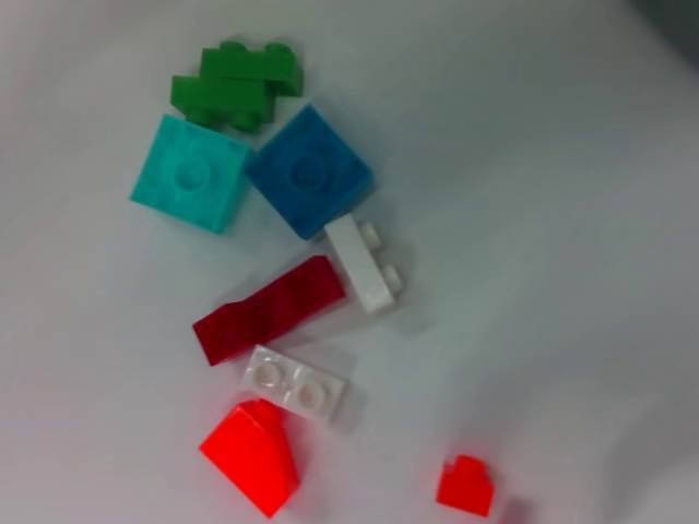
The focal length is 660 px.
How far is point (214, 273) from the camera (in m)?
0.224
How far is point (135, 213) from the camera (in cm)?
23.0
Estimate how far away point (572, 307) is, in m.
0.209
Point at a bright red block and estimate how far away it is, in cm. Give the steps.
Position in the image: (248, 448)
Edge pixels: (227, 417), (297, 487)
Size in pixels = √((297 - 227)² + (487 - 417)²) = 99 px
Actual size ≈ 3.1 cm
Distance = focal length × actual size / size in pixels = 660 × 3.1 / 99 = 20.7 cm
